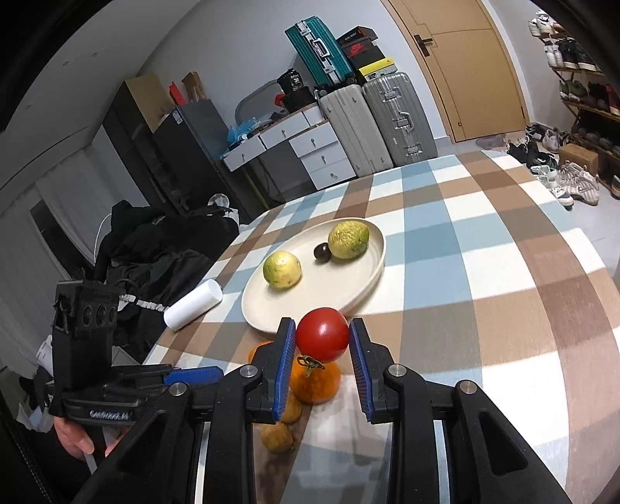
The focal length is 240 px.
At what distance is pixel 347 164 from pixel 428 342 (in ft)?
5.849

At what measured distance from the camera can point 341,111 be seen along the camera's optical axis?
1.426m

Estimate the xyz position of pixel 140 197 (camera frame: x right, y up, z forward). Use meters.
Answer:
(-2.425, 0.945, 2.418)

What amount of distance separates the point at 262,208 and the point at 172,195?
1208 millimetres

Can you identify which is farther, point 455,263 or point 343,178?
point 343,178

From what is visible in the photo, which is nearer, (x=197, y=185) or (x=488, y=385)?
(x=488, y=385)

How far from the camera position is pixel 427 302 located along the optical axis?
207 millimetres

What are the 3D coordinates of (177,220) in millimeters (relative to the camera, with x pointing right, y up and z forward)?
(-587, 196, 836)

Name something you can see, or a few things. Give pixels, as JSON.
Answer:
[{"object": "wooden door", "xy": [476, 69]}]

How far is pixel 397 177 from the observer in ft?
1.520

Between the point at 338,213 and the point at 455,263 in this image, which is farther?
the point at 338,213

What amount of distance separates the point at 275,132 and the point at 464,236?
1824 millimetres

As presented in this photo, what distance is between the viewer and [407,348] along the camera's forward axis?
0.182m

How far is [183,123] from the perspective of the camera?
5.356ft

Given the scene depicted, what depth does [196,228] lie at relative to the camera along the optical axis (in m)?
0.850

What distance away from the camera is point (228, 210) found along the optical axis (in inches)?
41.29

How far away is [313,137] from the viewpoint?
5.345 feet

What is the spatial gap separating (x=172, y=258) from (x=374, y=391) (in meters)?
0.821
